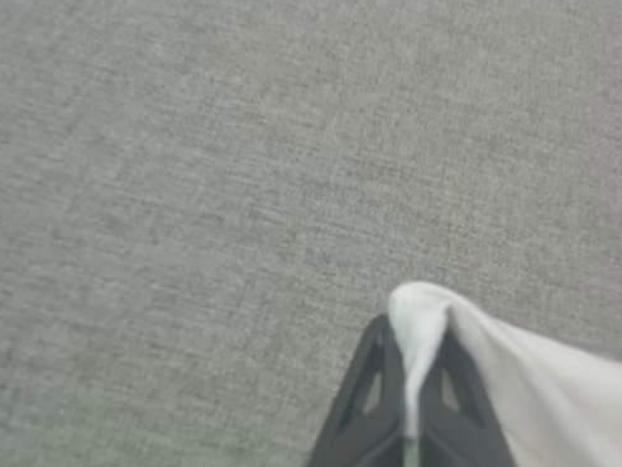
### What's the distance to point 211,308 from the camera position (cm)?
12.2 cm

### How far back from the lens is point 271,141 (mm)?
149 mm

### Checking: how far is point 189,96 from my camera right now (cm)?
15.7 cm

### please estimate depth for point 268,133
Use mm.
150 mm

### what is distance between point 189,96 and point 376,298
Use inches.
2.7 in

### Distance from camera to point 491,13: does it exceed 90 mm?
yes

